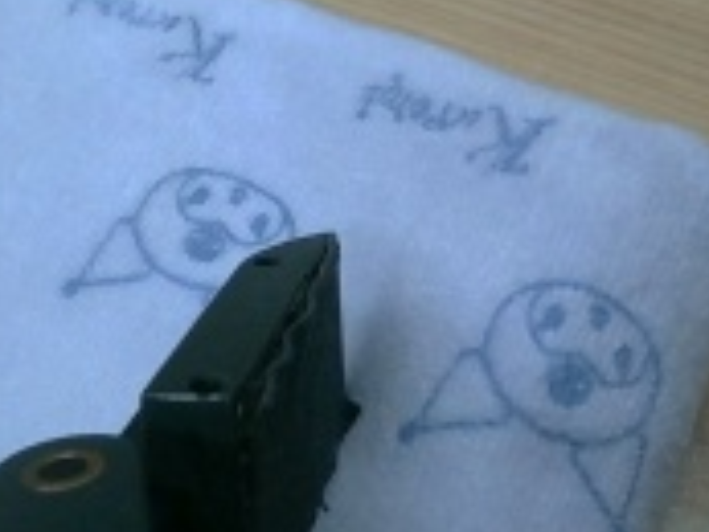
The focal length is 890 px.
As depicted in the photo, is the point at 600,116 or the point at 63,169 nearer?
the point at 600,116

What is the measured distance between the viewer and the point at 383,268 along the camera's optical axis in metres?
0.106

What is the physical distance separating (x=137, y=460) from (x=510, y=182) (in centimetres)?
5.6

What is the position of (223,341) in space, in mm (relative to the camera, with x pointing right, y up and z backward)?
(-10, -6, -72)

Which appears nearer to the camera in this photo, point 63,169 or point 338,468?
point 338,468

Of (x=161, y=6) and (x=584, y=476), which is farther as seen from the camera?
(x=161, y=6)

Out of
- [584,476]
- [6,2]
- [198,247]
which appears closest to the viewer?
[584,476]

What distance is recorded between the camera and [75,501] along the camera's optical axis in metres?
0.065

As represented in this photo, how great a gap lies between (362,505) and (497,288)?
2.8 cm

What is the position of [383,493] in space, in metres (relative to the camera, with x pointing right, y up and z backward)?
(0.003, -0.023, -0.093)

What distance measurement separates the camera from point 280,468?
0.233ft

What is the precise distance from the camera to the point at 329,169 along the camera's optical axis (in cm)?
11.6

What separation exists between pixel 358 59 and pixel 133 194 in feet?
0.114

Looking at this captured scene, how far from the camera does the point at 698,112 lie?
0.470 ft

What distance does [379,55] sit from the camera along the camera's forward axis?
12.1 cm

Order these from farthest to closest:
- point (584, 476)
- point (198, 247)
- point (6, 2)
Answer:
point (6, 2) > point (198, 247) > point (584, 476)

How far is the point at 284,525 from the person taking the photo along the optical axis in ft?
0.237

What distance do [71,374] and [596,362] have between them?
0.205 ft

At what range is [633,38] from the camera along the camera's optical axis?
0.154 metres

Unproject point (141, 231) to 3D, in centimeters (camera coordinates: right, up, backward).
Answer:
(-2.7, 0.5, -12.0)

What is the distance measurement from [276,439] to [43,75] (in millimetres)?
87

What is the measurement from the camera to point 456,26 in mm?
163
